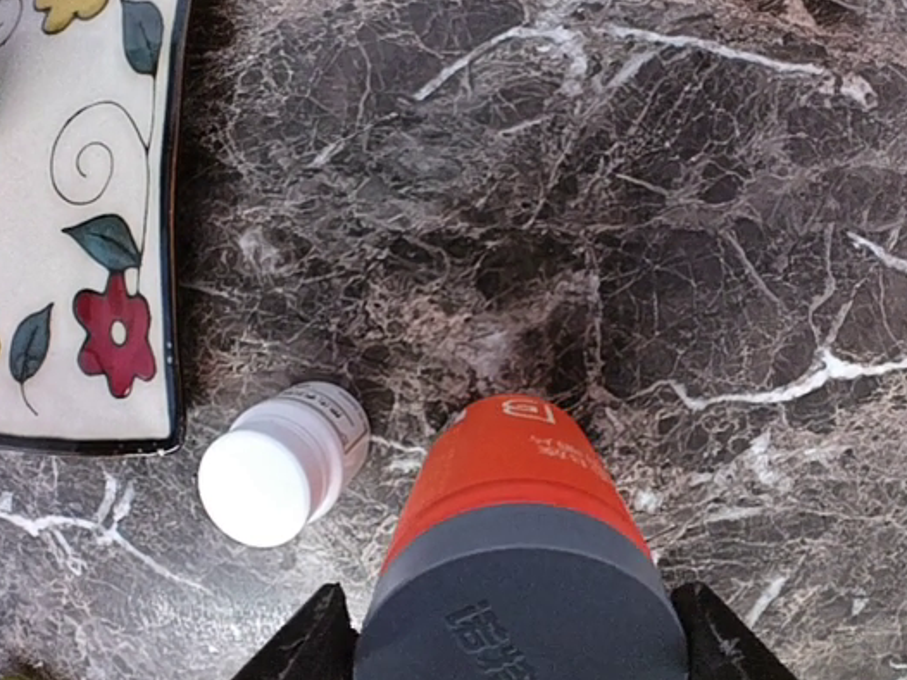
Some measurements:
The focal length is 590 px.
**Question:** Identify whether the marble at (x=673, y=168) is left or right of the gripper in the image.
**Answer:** Right

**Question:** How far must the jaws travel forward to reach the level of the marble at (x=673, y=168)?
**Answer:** 4.8 in

